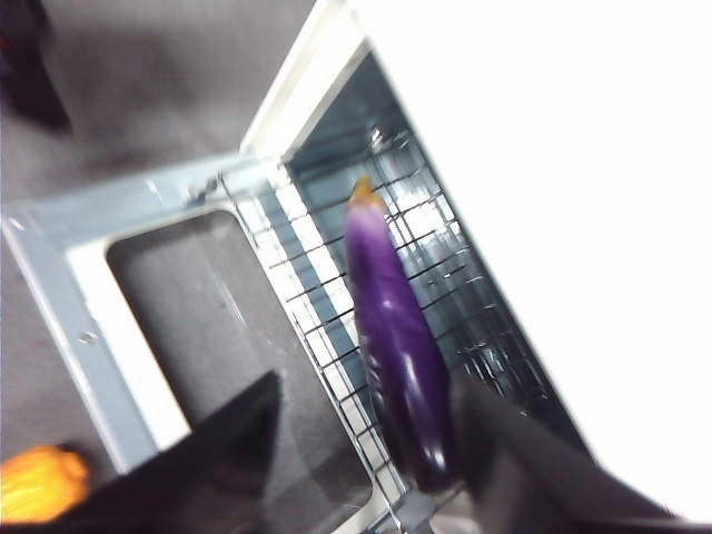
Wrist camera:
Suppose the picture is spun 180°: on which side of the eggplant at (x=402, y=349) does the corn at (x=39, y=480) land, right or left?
Right.
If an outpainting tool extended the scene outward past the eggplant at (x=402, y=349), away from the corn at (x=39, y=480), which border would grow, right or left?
Right.
